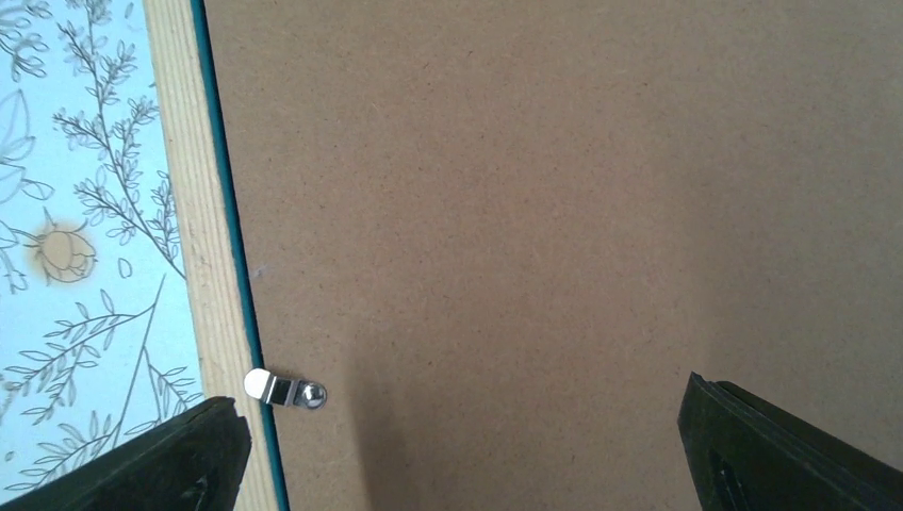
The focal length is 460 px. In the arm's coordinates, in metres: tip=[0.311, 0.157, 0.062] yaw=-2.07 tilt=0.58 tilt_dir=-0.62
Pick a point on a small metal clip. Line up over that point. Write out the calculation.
Small metal clip: at (274, 389)
Going straight down, the gripper lands at: (453, 385)
Offset right in the picture ≈ -0.057 m
Offset up in the picture ≈ 0.000 m
Picture right, in the arm's axes = (cos(yaw), sin(yaw)) = (cos(-2.07), sin(-2.07)) = (-0.479, -0.878)
Picture up, in the arm's axes = (-sin(yaw), cos(yaw)) = (0.878, -0.479)
Move = offset right × picture right + offset up × picture up = -0.057 × (-0.479, -0.878) + 0.000 × (0.878, -0.479) = (0.027, 0.050) m
New position = tip + move = (0.311, 0.157) + (0.027, 0.050) = (0.338, 0.207) m
Length of the move = √(0.027² + 0.050²) = 0.057 m
Lined up before moving (within 0.02 m)? 0.057 ≥ 0.02, so no
